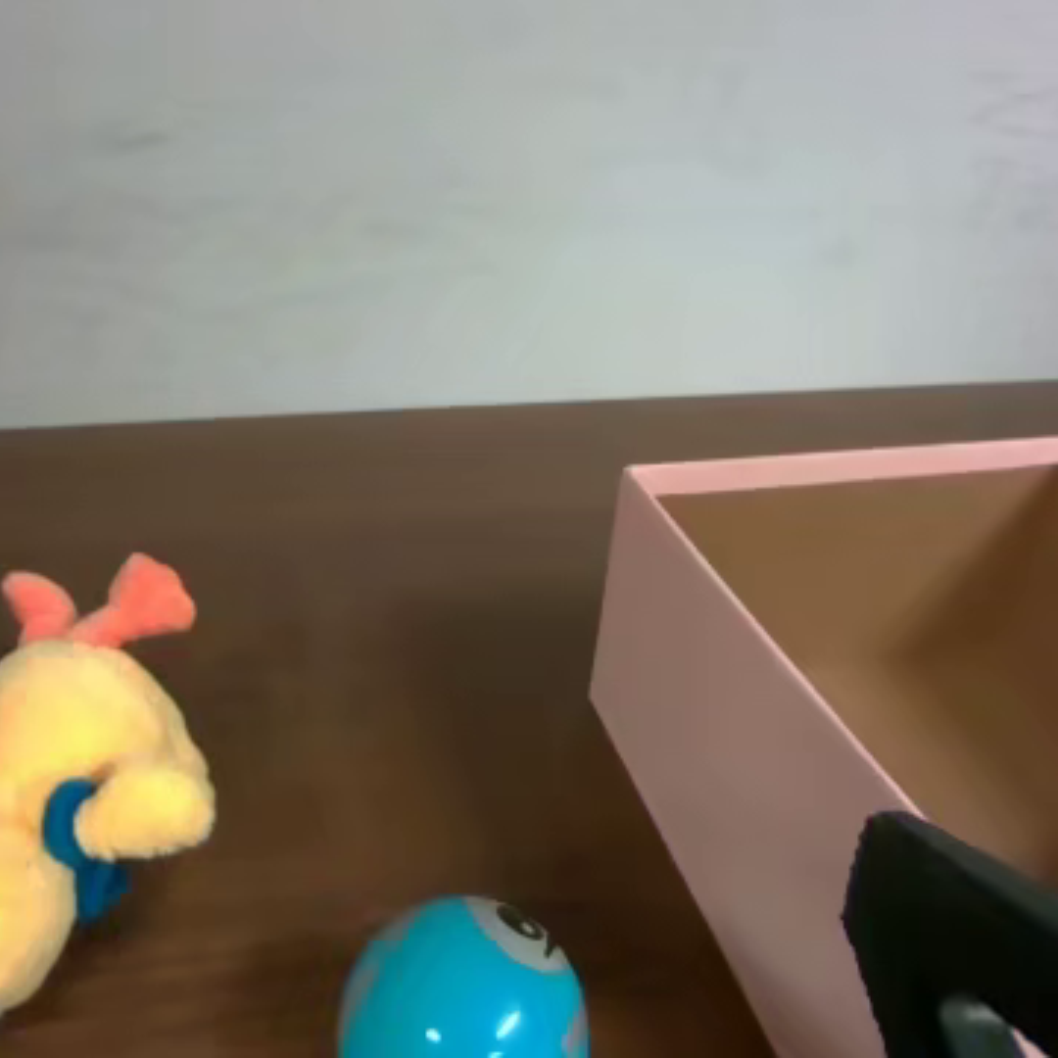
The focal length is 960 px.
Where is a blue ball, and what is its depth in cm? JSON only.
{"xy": [462, 985], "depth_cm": 20.7}
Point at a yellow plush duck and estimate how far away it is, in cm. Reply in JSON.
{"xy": [63, 792], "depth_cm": 26.4}
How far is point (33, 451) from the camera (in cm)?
57.4
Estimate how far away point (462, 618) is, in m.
0.429
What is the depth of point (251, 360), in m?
0.609
